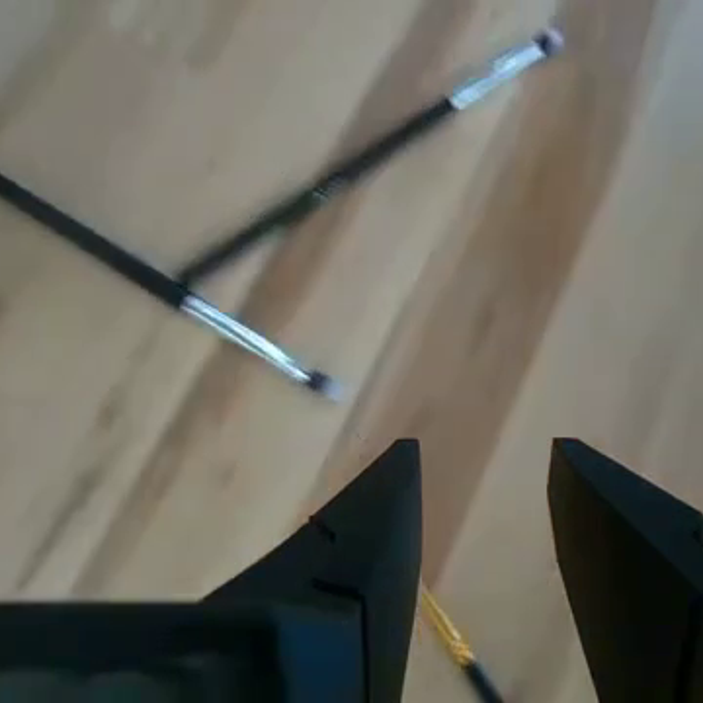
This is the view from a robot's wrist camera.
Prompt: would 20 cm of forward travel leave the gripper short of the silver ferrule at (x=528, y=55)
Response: no

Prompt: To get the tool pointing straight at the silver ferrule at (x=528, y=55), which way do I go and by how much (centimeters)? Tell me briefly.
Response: You'd go 2.3 cm right and 7.5 cm up.

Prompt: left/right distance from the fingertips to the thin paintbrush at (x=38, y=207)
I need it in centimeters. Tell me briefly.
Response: For the thin paintbrush at (x=38, y=207): 12.7 cm left.

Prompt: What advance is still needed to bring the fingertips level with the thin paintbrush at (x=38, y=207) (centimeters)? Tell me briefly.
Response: Roughly 9.1 cm ahead of the tips.

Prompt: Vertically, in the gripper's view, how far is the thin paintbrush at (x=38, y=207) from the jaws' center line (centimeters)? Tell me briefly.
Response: Shift 3.0 cm up to line up.

